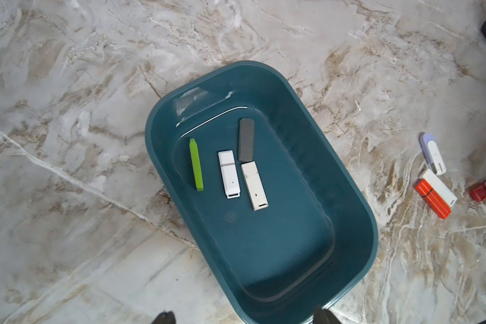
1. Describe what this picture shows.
A teal plastic bin holding a few small stick-shaped items sits on a marbled surface, with some more small items lying to its right.
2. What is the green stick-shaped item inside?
It is inside the teal plastic bin.
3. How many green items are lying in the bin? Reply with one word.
One
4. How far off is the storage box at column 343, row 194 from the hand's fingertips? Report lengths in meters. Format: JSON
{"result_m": 0.203}
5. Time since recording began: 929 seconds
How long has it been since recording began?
It has been 929 seconds since recording began.
